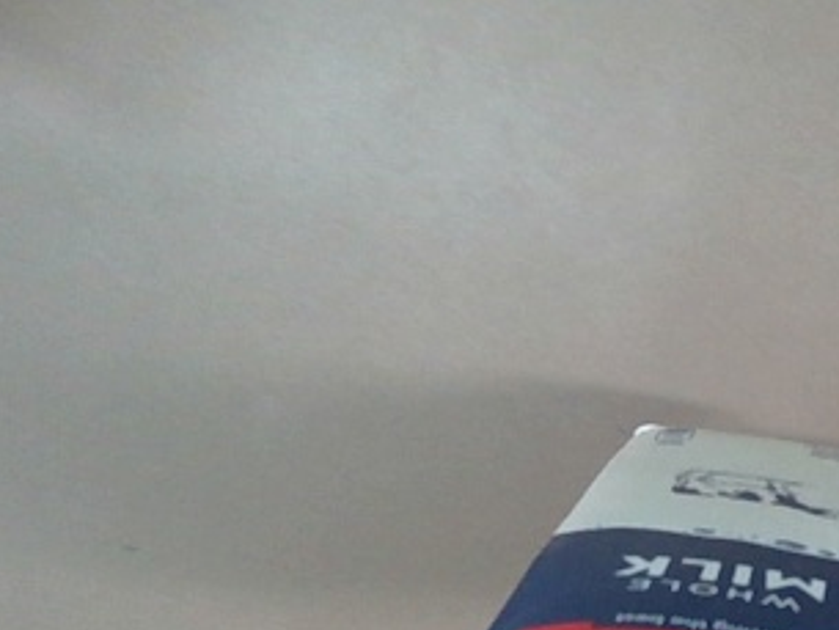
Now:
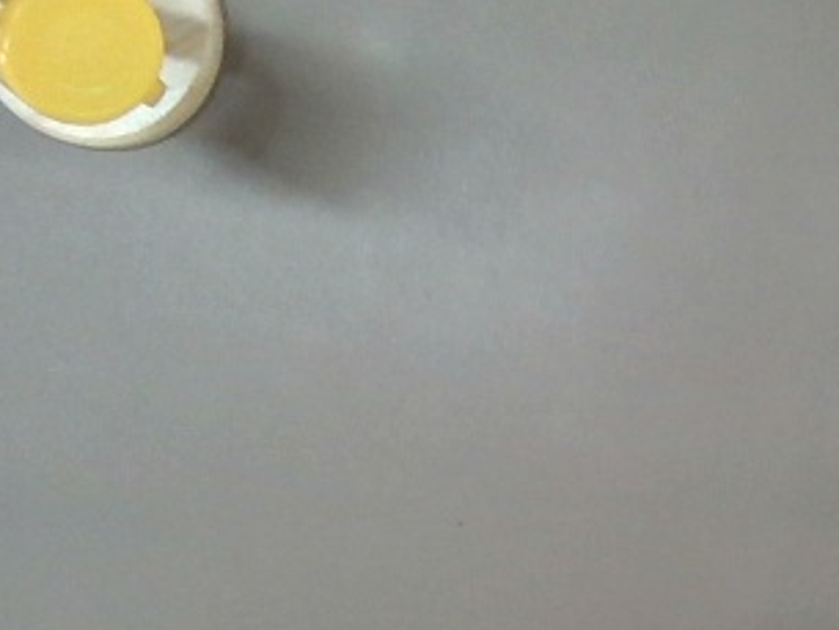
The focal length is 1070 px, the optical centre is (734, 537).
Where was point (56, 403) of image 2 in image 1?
out of view
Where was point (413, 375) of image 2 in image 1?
[51, 324]
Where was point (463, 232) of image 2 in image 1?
[116, 109]
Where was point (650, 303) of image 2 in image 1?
[395, 237]
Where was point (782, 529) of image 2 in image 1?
hidden
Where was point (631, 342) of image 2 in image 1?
[365, 295]
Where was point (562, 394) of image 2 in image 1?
[265, 368]
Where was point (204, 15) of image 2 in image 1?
out of view
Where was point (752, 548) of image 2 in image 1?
hidden
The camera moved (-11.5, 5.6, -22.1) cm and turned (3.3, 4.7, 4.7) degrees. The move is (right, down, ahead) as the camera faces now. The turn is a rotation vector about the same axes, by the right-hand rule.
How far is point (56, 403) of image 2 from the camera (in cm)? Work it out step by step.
In image 1: out of view, so can't triangulate
Estimated depth ~ 59.9 cm
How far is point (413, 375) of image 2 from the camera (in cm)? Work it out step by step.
In image 1: (51, 324)
Lens distortion: small
Corrected for the turn = (51, 324) rotated by (-3.3, -4.7, -4.7) degrees = (-87, 440)
Disparity in x = -87 - 413 = -500 px
Pixels from centre = -87 - 734 = -821 px
Depth = (focal length * move right - pixels from centre * move ahead) / disparity = (1070 * (-11.5) - (-821) * (-22.1)) / (-500) = (-12305 - 18144.1) / (-500) = -30449.1 / (-500) = 60.9 cm
